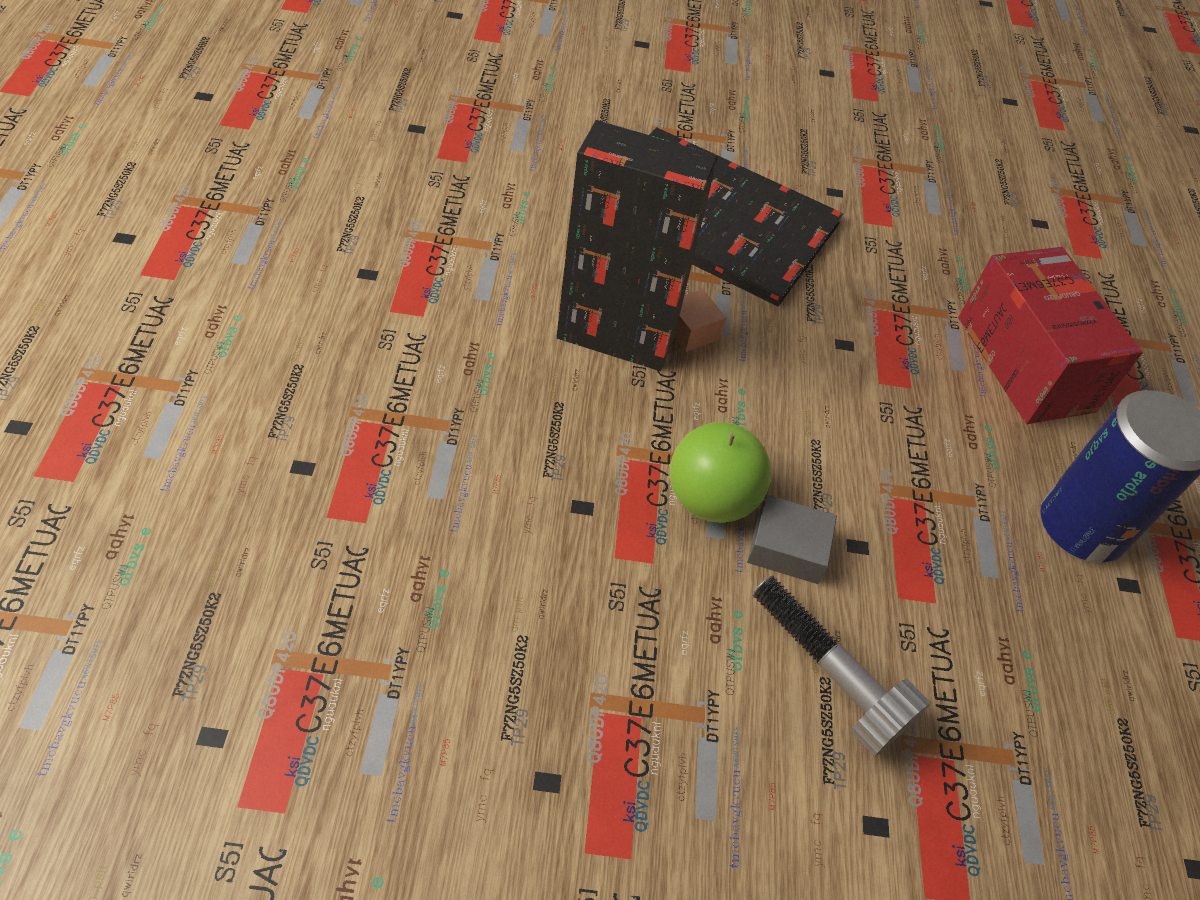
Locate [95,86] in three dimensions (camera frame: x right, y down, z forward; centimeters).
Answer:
(-46.0, -33.1, 95.8)

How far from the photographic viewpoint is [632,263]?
2.453ft

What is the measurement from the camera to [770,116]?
104.6cm

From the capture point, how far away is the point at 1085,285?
83.0 centimetres

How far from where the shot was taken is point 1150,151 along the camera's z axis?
3.553 feet

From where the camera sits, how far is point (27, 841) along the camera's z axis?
567 mm

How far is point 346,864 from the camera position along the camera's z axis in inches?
22.74

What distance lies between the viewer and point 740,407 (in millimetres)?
810

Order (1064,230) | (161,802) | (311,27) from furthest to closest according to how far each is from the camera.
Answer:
(311,27)
(1064,230)
(161,802)

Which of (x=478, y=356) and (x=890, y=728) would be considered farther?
(x=478, y=356)

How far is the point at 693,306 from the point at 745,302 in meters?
0.07

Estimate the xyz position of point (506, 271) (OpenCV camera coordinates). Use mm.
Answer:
(-78, -148, 872)

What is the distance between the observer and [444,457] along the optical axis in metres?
0.75

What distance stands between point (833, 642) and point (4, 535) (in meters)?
0.53

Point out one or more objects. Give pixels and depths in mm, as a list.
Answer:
- can [1124,476]: 686 mm
- block [792,539]: 711 mm

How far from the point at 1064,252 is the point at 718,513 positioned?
38.7 centimetres

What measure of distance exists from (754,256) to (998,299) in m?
0.20

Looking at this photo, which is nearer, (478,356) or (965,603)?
(965,603)
